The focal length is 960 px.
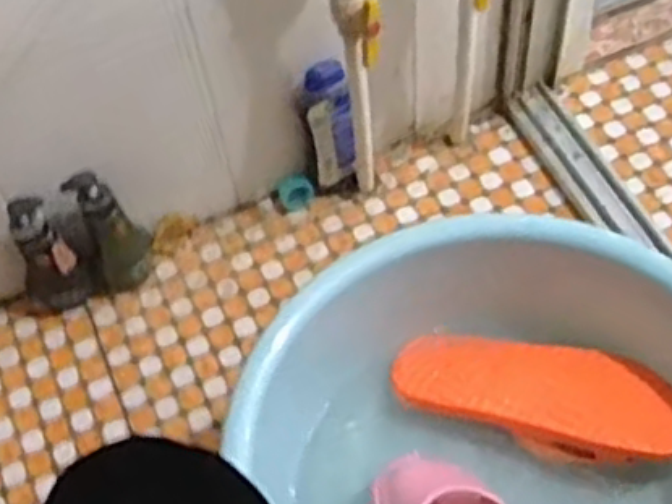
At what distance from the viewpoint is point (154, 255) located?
124.3cm

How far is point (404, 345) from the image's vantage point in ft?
3.016

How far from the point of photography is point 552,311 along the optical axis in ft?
2.864

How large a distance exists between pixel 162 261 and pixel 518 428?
0.572 m

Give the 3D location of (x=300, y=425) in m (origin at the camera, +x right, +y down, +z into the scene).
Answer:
(-0.031, 0.151, 0.829)

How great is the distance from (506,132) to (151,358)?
539 mm

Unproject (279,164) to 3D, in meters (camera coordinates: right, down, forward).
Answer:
(-0.072, -0.110, 1.239)

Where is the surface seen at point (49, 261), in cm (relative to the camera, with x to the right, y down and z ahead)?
(-33.0, 1.3, 111.1)

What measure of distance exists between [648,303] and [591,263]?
58 millimetres

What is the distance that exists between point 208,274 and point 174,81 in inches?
10.42

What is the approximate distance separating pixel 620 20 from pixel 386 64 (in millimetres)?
386

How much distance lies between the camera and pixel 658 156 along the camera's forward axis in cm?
122.3

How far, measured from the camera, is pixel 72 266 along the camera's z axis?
1.145 m

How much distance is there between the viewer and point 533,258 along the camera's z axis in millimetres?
853

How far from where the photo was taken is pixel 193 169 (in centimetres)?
116.7

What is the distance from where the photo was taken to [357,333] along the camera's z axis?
35.42 inches

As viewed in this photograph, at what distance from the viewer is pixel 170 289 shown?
121.0cm
